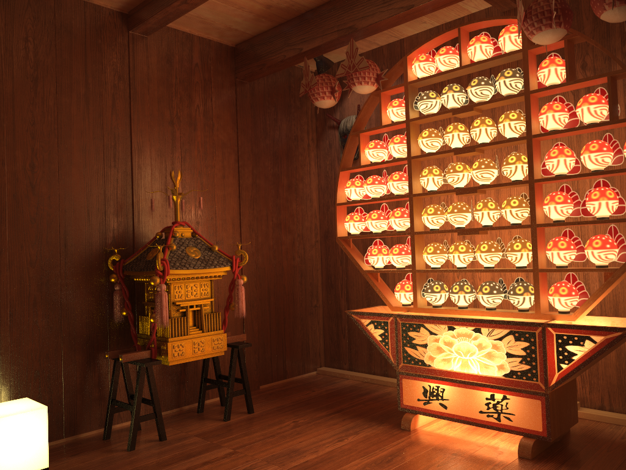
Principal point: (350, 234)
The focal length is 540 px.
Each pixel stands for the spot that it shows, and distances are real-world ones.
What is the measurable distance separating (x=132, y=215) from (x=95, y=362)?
0.90 m

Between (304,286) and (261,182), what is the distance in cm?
92

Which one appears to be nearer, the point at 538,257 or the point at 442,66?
the point at 538,257

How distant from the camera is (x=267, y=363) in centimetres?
406

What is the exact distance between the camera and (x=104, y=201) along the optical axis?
3.21 metres

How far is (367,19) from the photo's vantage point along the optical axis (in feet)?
10.3

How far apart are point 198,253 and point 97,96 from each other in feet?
3.70

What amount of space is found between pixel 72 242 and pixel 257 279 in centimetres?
134

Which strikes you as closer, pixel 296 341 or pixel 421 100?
pixel 421 100

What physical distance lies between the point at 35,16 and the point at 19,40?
6.8 inches

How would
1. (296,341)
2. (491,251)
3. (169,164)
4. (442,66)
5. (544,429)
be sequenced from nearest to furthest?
1. (544,429)
2. (491,251)
3. (442,66)
4. (169,164)
5. (296,341)

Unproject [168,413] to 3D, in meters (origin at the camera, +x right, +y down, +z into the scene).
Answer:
(-1.16, 1.14, 3.44)

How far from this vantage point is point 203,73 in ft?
12.4

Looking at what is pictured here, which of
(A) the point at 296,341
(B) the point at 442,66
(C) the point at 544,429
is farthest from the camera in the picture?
(A) the point at 296,341

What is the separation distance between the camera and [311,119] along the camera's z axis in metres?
4.54

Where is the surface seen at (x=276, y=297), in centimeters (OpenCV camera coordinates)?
(-57, 48, 416)

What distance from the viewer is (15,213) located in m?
2.86

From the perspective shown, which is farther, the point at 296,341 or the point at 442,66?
the point at 296,341

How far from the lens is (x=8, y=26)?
288 cm

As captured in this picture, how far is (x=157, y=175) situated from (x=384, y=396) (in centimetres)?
209

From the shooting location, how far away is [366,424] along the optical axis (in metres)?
3.08

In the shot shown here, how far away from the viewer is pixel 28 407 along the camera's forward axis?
2524 mm

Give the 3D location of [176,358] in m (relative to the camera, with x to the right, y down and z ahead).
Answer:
(-0.96, 0.68, 2.97)
